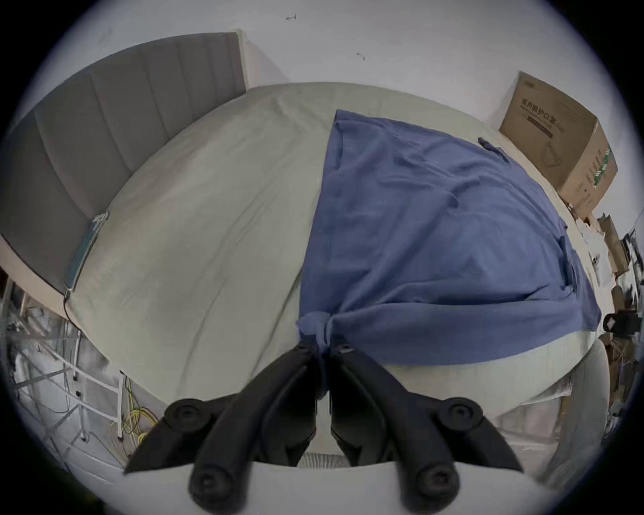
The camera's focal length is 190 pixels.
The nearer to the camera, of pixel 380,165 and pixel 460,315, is pixel 460,315.
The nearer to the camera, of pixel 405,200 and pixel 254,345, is pixel 254,345.
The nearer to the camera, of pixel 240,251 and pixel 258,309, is pixel 258,309.
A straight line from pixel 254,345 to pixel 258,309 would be 0.03 meters long.
